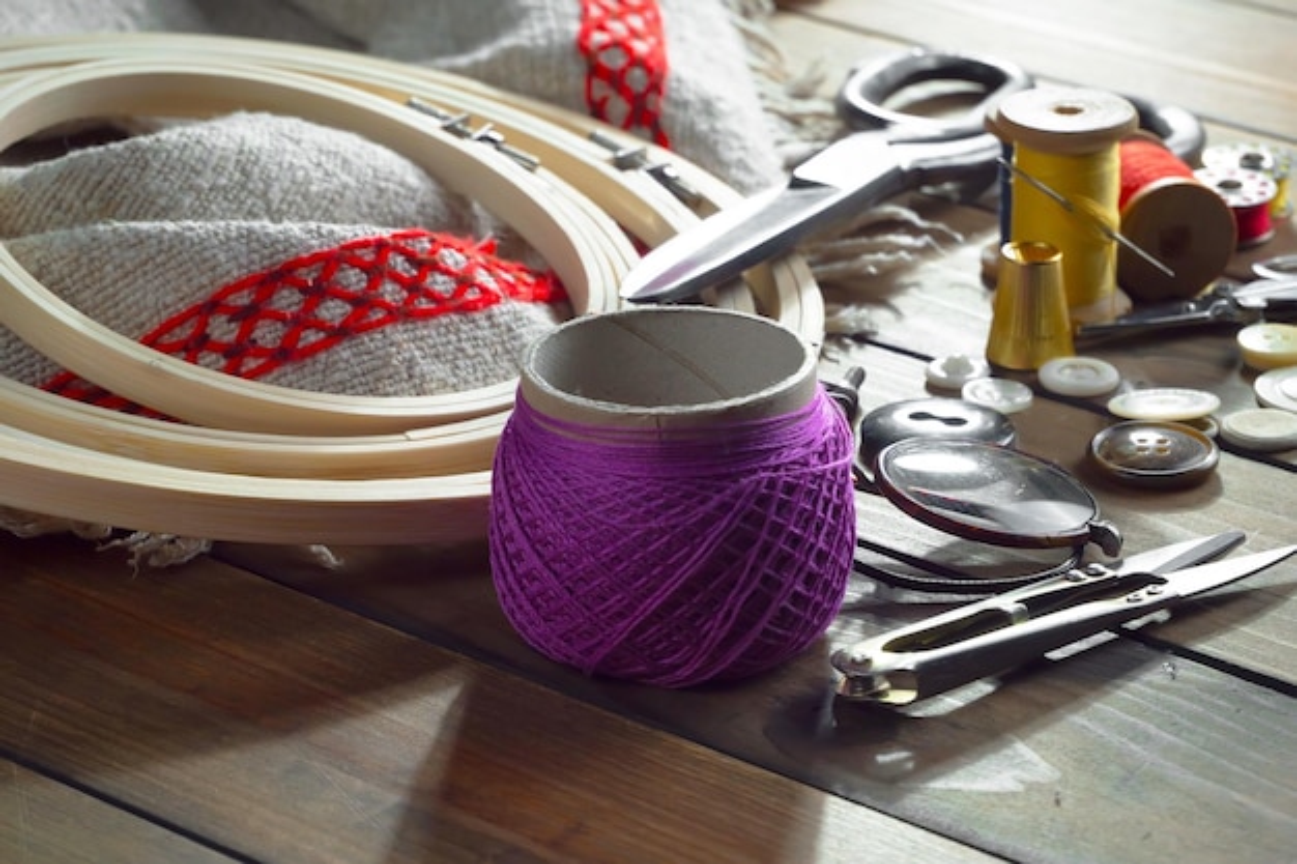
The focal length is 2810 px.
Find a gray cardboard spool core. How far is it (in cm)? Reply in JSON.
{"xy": [668, 369], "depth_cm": 56.0}
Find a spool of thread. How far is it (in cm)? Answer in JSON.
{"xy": [672, 498], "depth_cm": 51.4}
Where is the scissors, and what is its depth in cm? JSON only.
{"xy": [1034, 618], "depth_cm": 54.5}
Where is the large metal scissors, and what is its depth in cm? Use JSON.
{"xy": [842, 173], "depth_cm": 68.7}
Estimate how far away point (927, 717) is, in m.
0.53
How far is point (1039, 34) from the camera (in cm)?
87.6
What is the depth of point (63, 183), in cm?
64.5
